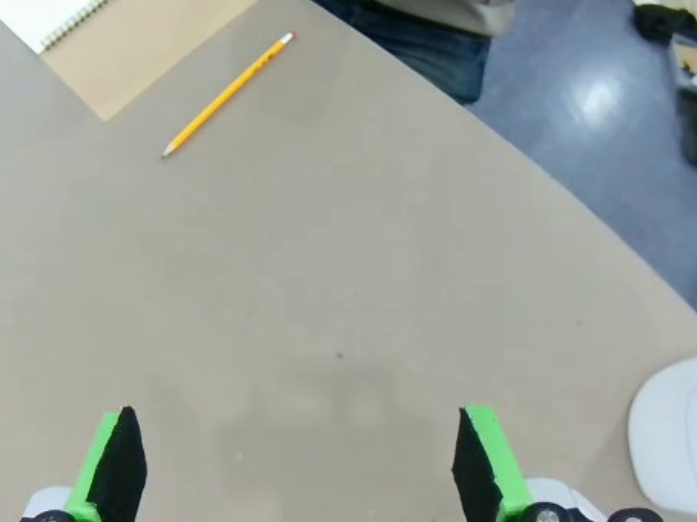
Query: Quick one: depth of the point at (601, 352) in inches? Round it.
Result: 18 inches
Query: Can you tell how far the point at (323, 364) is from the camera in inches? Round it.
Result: 17 inches
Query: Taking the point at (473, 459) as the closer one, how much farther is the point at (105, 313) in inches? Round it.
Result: 13 inches
